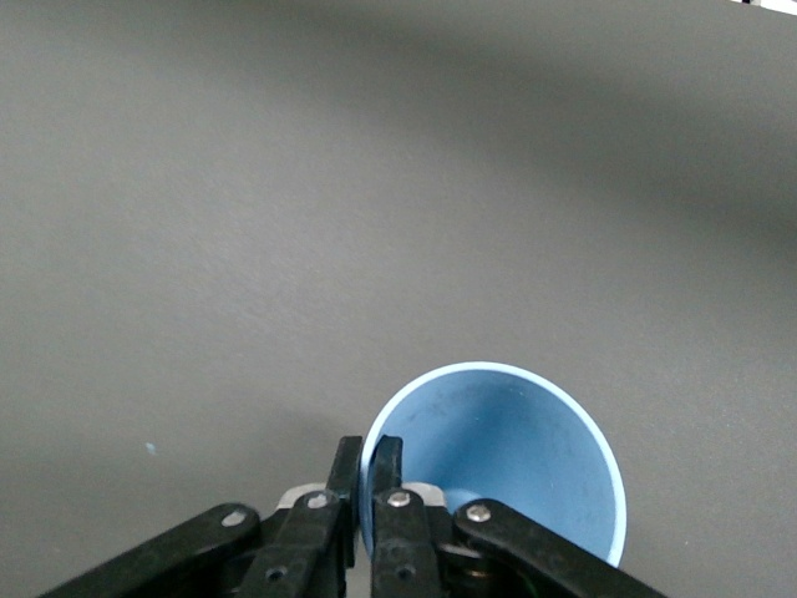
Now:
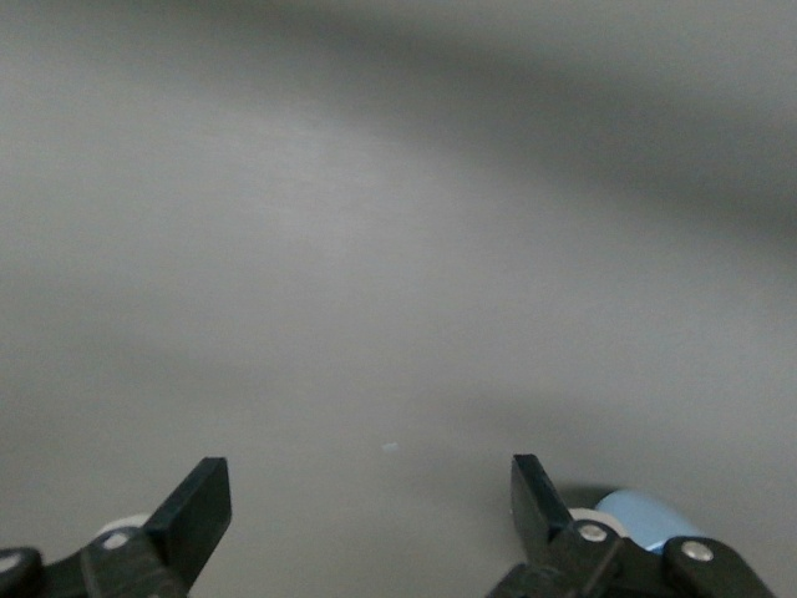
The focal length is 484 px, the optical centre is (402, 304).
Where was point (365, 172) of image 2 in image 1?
[198, 111]
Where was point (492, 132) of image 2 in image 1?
[345, 84]
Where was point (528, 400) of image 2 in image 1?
[351, 392]
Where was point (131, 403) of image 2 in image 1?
out of view
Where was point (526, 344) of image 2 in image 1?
[356, 317]
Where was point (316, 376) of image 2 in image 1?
[77, 339]
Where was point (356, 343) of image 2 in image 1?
[140, 299]
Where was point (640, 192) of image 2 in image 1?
[505, 154]
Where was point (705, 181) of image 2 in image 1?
[578, 149]
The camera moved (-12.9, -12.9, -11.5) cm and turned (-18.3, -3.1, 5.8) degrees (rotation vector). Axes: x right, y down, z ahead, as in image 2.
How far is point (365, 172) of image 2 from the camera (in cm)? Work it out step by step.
Same point in image 1: (198, 111)
Lens distortion: small
With the camera's turn undone = (198, 111) rotated by (18.3, 3.1, -5.8) degrees = (161, -67)
Parallax in y = -67 - 172 = -239 px
Pixels from centre = -67 - 304 = -371 px
Depth = (focal length * move down - pixels from centre * move ahead) / parallax = (484 * (-12.9) - (-371) * (-11.5)) / (-239) = (-6243.6 - 4266.5) / (-239) = -10510.1 / (-239) = 44.0 cm
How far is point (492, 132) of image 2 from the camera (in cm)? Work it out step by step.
Same point in image 1: (345, 84)
Lens distortion: small
With the camera's turn undone = (345, 84) rotated by (18.3, 3.1, -5.8) degrees = (325, -132)
Parallax in y = -132 - 132 = -264 px
Pixels from centre = -132 - 304 = -436 px
Depth = (focal length * move down - pixels from centre * move ahead) / parallax = (484 * (-12.9) - (-436) * (-11.5)) / (-264) = (-6243.6 - 5014) / (-264) = -11257.6 / (-264) = 42.6 cm
